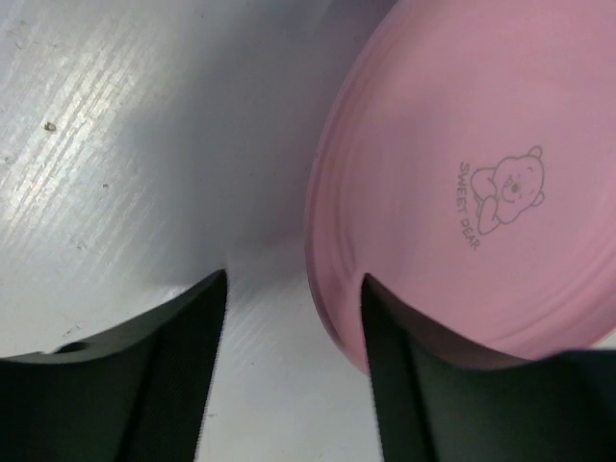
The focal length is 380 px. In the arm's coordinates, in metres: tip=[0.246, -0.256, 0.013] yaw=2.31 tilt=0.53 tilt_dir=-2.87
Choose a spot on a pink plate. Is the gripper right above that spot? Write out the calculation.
Pink plate: pixel (463, 185)
Going straight down, the gripper lands at: (288, 269)
Gap right in the picture ~ 0.074 m
Gap up in the picture ~ 0.032 m
Picture right, in the arm's axes = (cos(yaw), sin(yaw)) = (cos(2.31), sin(2.31)) = (-0.674, 0.739)
Picture up, in the arm's axes = (-sin(yaw), cos(yaw)) = (-0.739, -0.674)
Move = gap right * picture right + gap up * picture up = 0.074 * (-0.674, 0.739) + 0.032 * (-0.739, -0.674) = (-0.074, 0.033) m
Goal = tip + move = (0.246, -0.256) + (-0.074, 0.033) = (0.172, -0.223) m
Length of the move = sqrt((-0.074)**2 + 0.033**2) = 0.081 m
Lined up (within 0.02 m)? 0.081 >= 0.02, so no
